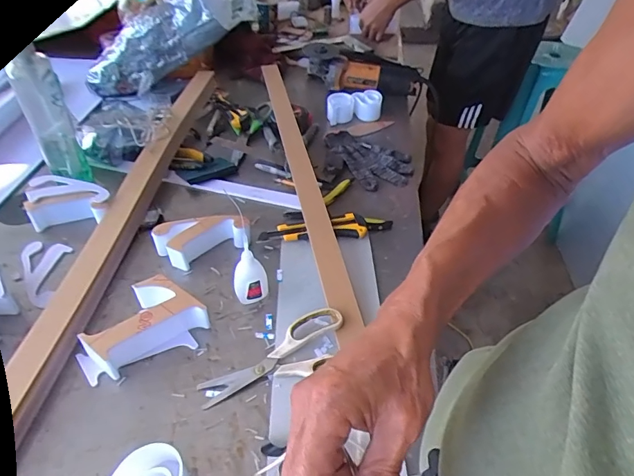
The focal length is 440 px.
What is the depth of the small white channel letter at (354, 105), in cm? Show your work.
Edge pixels: (326, 110), (381, 105)
Real size: about 12.6 cm
Apparent size = sqrt((381 - 326)^2 + (110 - 105)^2) = 55 px
Depth = focal length * real size / apparent size = 440 * 12.6 / 55 = 100.8 cm
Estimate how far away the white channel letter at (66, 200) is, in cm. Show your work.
Edge pixels: (23, 206), (109, 192)
Real size: about 14.0 cm
Apparent size = sqrt((109 - 23)^2 + (206 - 192)^2) = 87 px
Depth = focal length * real size / apparent size = 440 * 14.0 / 87 = 70.8 cm
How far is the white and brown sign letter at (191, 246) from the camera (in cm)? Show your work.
Edge pixels: (155, 246), (243, 233)
Real size: about 13.5 cm
Apparent size = sqrt((243 - 155)^2 + (246 - 233)^2) = 89 px
Depth = focal length * real size / apparent size = 440 * 13.5 / 89 = 66.7 cm
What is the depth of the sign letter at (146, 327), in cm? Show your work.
Edge pixels: (75, 356), (204, 304)
Real size: about 17.2 cm
Apparent size = sqrt((204 - 75)^2 + (356 - 304)^2) = 139 px
Depth = focal length * real size / apparent size = 440 * 17.2 / 139 = 54.4 cm
